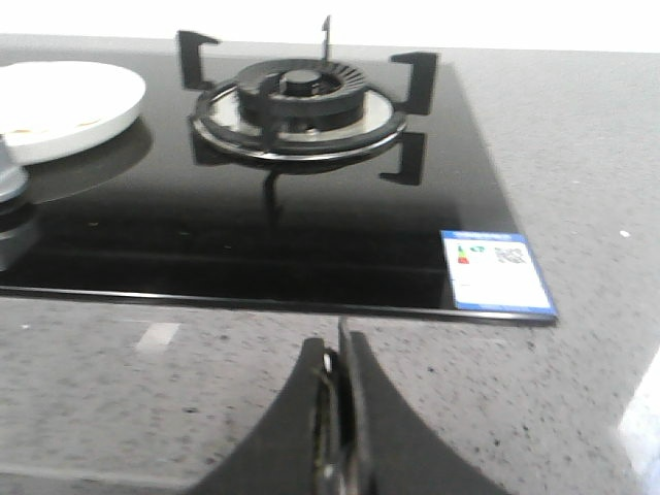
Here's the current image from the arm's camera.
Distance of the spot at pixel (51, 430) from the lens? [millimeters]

191 millimeters.

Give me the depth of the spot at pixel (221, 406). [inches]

7.9 inches.

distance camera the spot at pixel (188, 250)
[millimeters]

279 millimeters.

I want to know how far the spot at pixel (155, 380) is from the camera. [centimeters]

21.2 centimeters.

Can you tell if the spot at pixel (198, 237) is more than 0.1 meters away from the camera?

Yes.

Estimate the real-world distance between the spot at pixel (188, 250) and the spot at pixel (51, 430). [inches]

4.4 inches.

